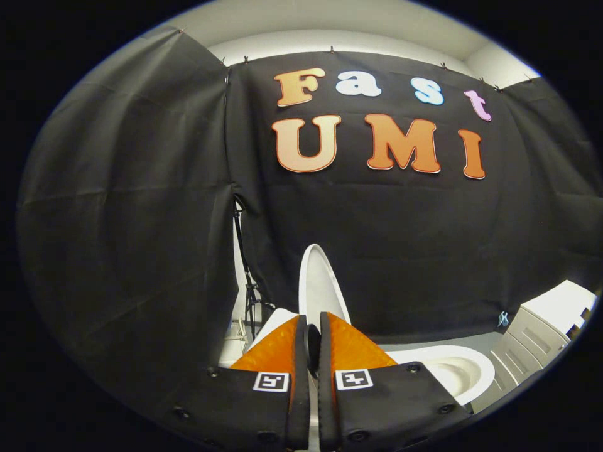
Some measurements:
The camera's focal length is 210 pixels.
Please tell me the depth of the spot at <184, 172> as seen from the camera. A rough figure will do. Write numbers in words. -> eighty centimetres
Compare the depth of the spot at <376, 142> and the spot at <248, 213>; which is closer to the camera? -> the spot at <376, 142>
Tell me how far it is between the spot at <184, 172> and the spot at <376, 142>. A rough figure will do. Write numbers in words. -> ninety-three centimetres
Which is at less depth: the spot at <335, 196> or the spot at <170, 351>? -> the spot at <170, 351>
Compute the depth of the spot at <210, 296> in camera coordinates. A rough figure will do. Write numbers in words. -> ninety-two centimetres
